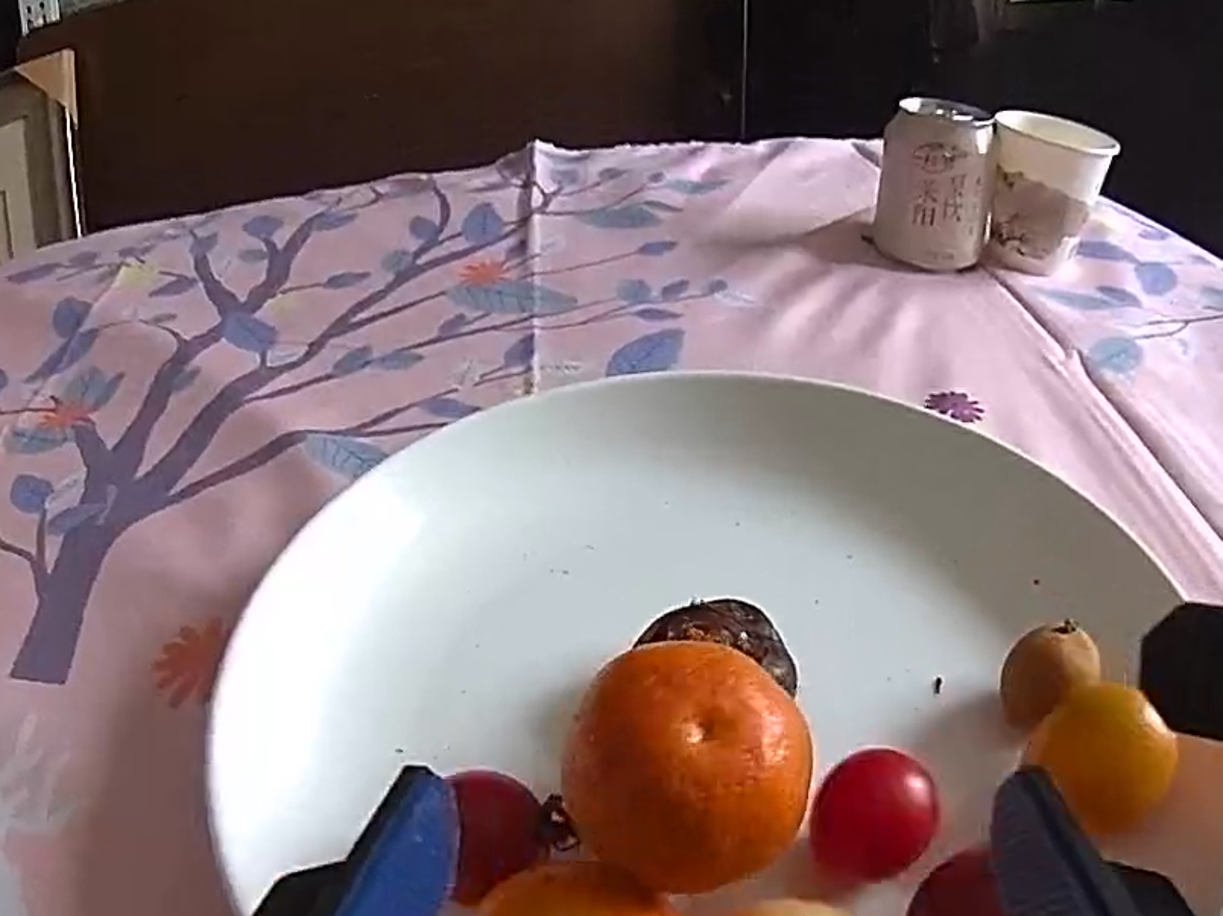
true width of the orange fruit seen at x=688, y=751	4.6 centimeters
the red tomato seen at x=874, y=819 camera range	19.4 centimeters
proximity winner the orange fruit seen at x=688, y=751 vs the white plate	The orange fruit
